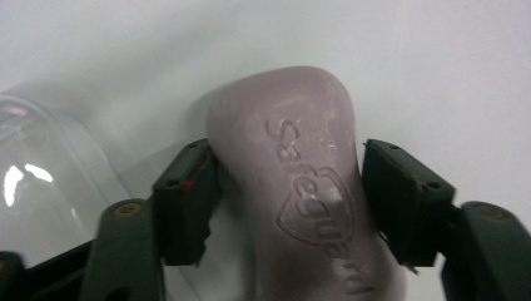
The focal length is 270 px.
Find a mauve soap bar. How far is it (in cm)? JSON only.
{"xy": [281, 121], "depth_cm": 7.8}
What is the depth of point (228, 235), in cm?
10.6
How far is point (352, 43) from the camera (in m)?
0.12
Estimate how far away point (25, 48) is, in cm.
10.4
